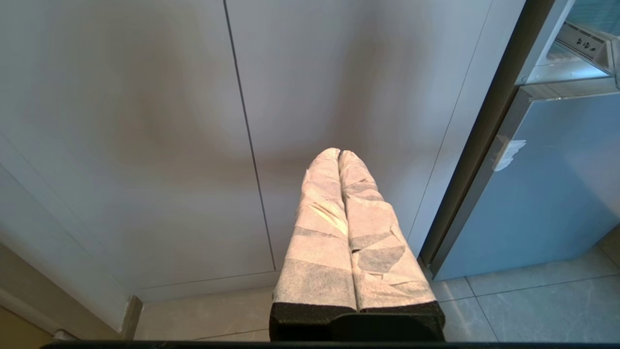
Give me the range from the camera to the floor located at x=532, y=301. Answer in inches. 41.8 inches
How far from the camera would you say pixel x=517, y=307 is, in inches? 41.5 inches
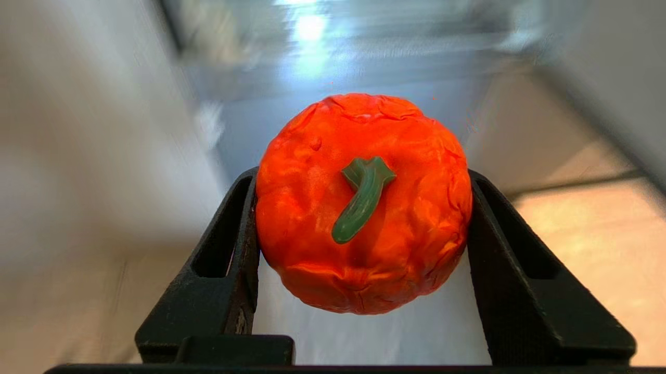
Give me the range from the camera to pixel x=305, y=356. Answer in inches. 38.5 inches
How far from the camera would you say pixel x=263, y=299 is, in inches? 41.1 inches
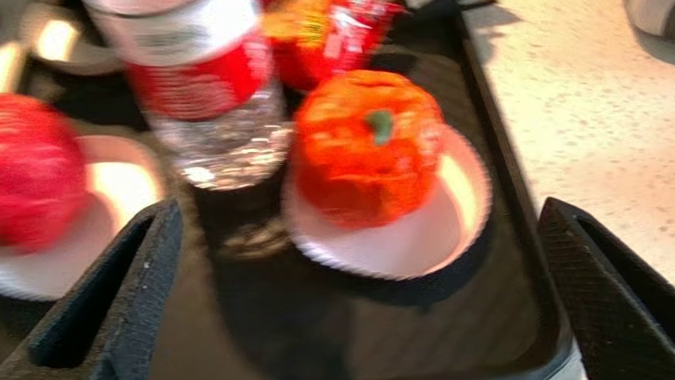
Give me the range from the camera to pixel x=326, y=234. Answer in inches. 11.4 inches
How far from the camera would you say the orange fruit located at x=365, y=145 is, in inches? 10.3 inches
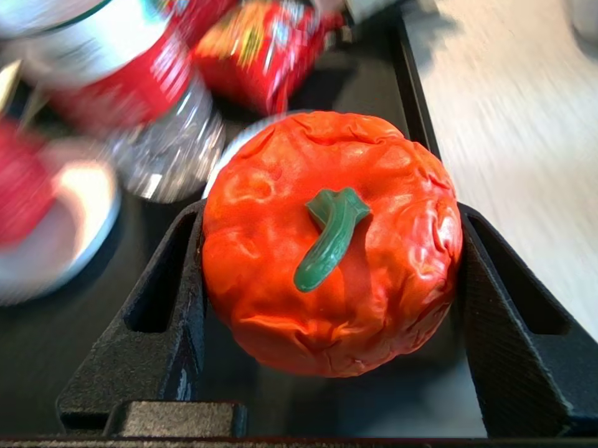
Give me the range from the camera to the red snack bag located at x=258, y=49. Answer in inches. 10.0 inches
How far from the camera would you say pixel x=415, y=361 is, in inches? 7.9 inches
